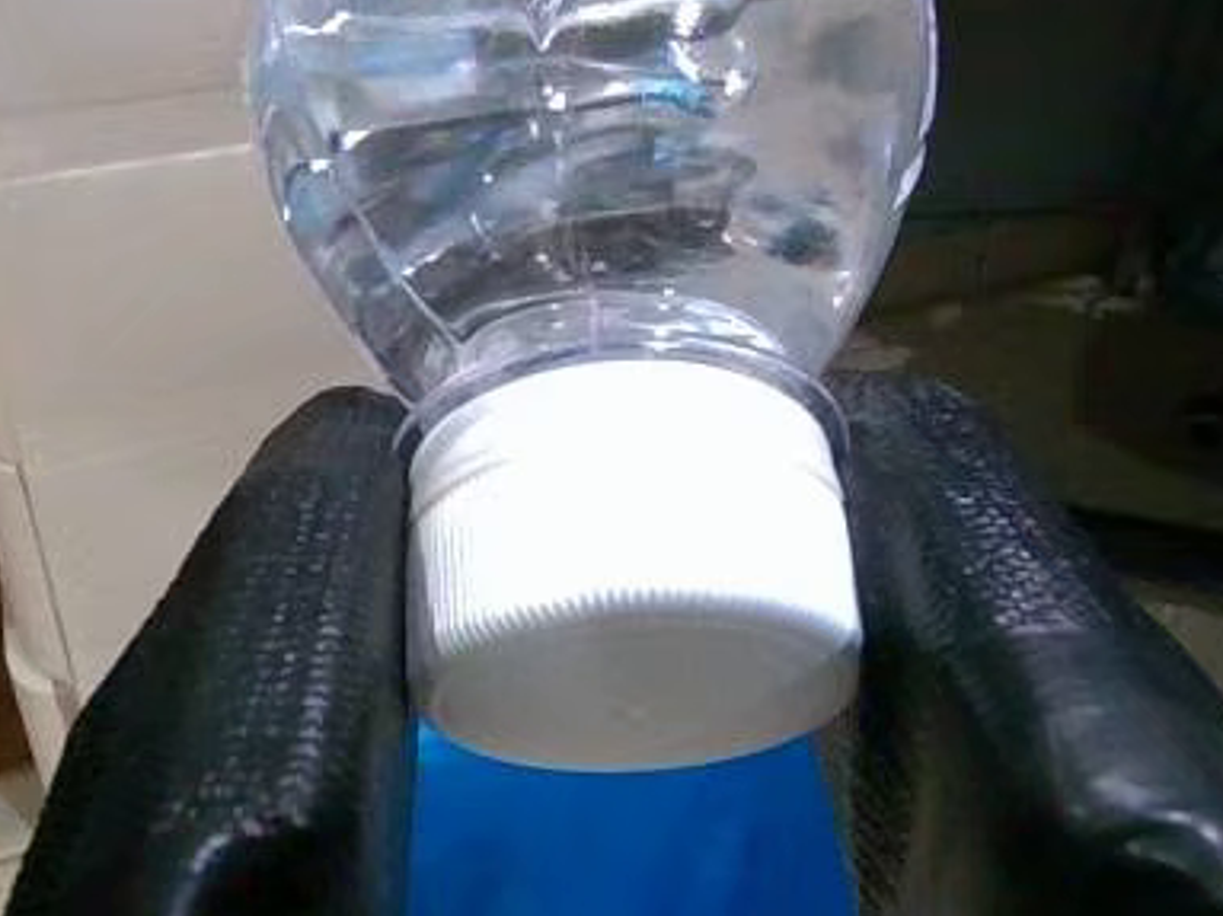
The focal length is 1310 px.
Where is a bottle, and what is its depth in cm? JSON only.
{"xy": [589, 75], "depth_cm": 9.4}
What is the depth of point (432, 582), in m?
0.073
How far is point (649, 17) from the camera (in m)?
0.096
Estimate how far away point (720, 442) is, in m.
0.076
